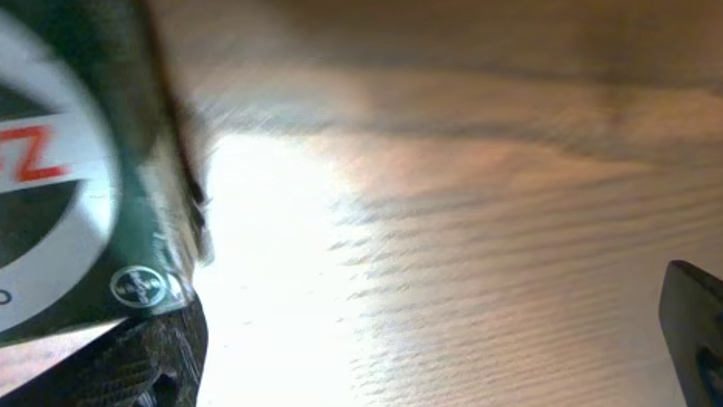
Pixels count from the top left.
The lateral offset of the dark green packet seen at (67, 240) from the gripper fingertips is 0.059 metres left.
